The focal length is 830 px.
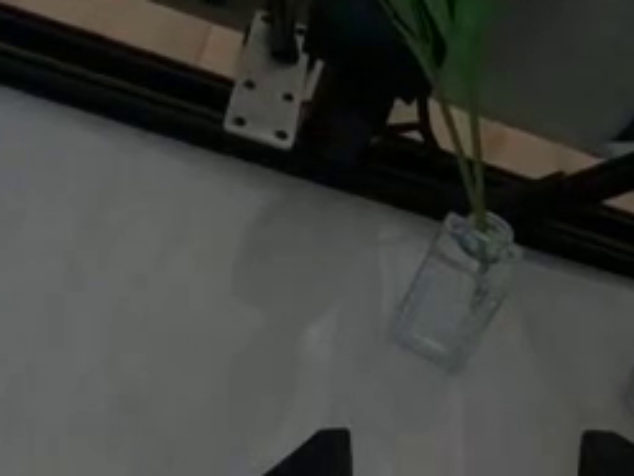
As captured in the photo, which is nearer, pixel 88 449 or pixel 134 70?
pixel 88 449

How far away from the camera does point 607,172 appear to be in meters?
0.595

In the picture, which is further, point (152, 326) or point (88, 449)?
point (152, 326)

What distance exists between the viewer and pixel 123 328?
46.4 centimetres

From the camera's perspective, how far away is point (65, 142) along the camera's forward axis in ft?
1.865

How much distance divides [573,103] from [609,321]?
2362 mm

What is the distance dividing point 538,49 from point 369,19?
2.675 metres

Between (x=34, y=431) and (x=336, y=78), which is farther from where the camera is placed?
(x=336, y=78)

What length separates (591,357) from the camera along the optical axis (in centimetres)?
56.5

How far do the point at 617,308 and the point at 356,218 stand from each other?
0.214 m

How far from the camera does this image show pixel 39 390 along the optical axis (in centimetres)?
41.8

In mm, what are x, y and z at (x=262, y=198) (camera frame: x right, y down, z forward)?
(-36, -26, 587)

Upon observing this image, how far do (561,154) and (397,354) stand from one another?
342 millimetres

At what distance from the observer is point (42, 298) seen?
463 millimetres

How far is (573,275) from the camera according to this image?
63.4 cm

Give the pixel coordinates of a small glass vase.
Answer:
(453, 282)

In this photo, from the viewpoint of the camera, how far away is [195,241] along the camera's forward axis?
53.3 centimetres

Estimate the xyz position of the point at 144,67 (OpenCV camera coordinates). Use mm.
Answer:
(-123, -121, 631)
